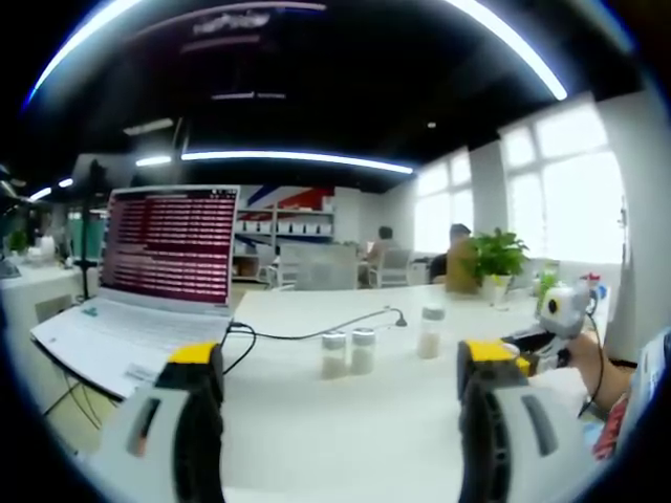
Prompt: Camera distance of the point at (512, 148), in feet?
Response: About 6.5 feet

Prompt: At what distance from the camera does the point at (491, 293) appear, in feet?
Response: About 2.9 feet

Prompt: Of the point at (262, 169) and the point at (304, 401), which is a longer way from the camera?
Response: The point at (262, 169)

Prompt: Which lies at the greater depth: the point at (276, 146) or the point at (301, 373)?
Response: The point at (276, 146)

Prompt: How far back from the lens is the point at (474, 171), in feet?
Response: About 8.8 feet

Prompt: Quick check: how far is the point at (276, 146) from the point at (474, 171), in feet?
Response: About 10.9 feet

